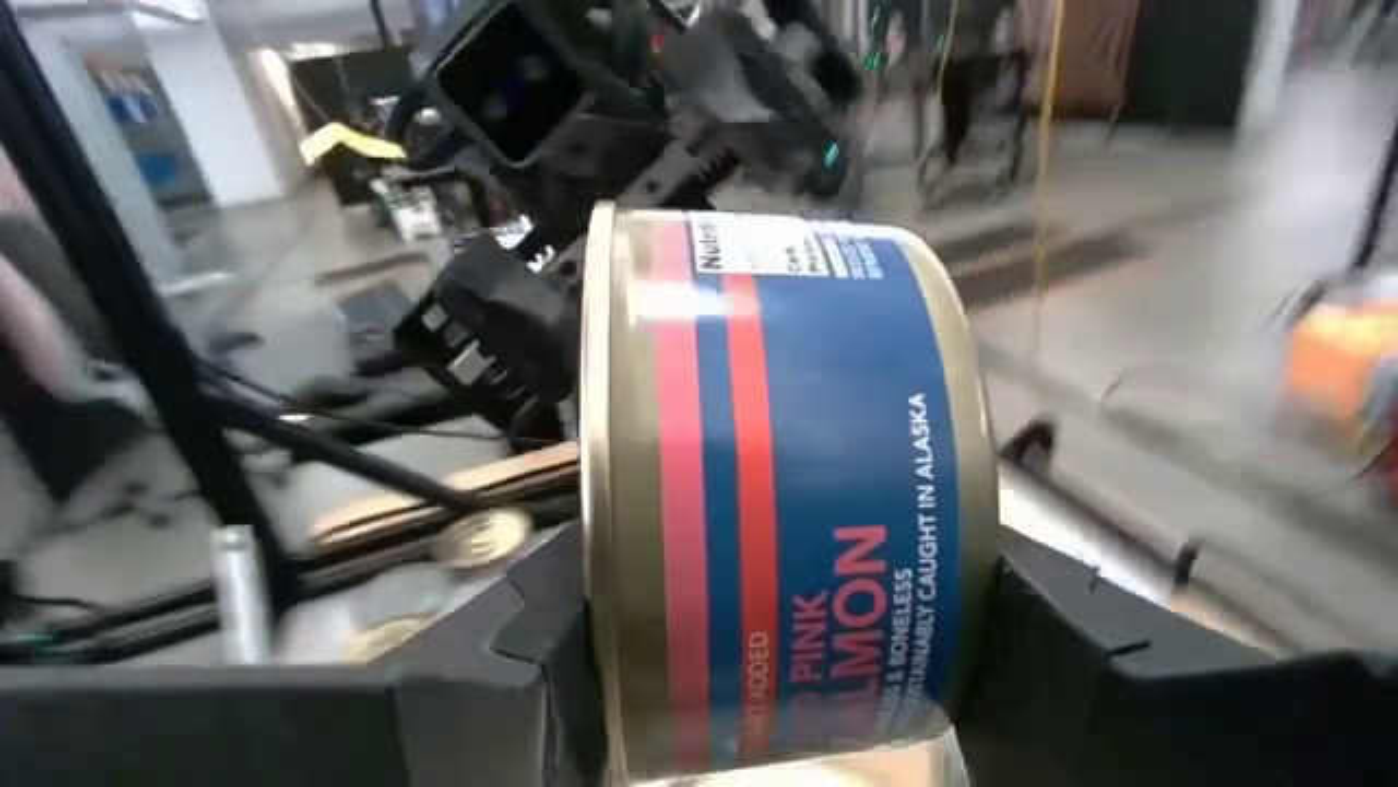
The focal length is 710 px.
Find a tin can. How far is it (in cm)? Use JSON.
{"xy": [794, 523], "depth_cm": 7.7}
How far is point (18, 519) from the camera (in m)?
2.79
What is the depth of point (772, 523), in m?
0.08
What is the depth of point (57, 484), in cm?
273.6
